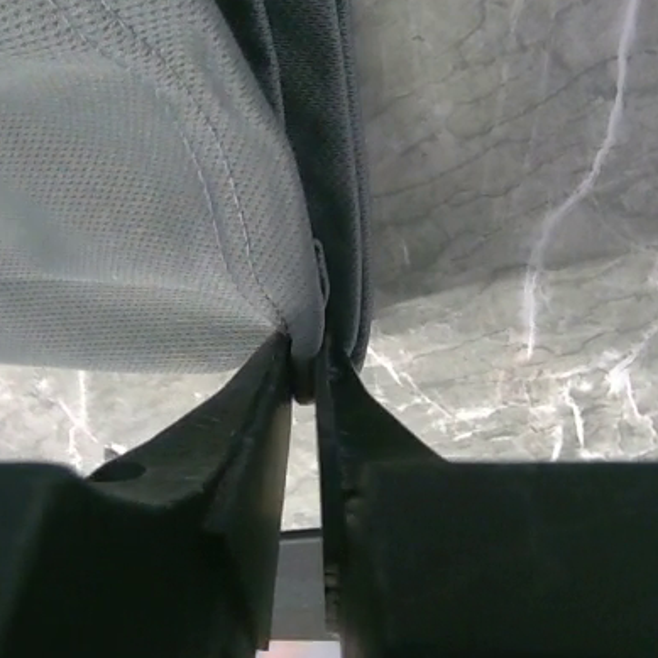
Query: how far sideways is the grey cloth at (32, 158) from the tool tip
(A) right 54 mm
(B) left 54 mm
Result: B
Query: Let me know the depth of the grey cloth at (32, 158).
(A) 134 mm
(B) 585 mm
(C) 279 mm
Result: A
